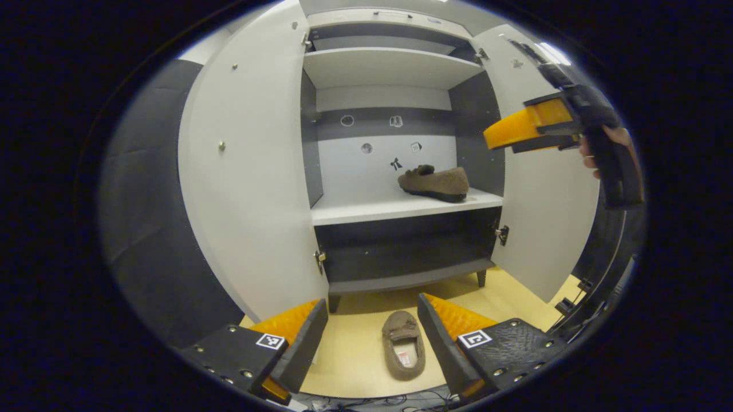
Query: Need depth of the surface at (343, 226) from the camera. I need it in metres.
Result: 0.593 metres
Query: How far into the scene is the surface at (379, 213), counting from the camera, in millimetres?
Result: 351 millimetres
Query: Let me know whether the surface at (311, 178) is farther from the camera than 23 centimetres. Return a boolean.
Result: true
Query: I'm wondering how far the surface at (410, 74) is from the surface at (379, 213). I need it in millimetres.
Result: 462 millimetres
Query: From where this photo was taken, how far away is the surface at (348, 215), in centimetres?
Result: 35.4 centimetres
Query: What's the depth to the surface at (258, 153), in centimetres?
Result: 16.7 centimetres
